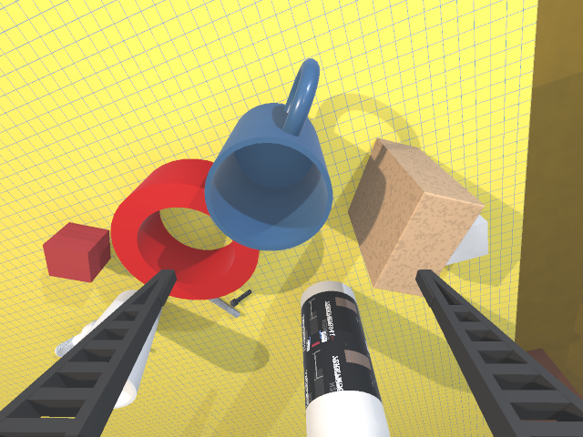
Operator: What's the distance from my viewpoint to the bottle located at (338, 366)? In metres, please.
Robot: 0.237 m
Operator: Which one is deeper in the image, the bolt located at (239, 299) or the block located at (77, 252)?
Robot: The bolt
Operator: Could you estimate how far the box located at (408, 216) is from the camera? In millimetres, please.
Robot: 166 mm
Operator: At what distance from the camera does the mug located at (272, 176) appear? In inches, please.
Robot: 9.9 in
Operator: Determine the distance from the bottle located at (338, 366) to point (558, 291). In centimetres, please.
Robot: 145.9 cm
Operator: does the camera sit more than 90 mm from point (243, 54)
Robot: Yes
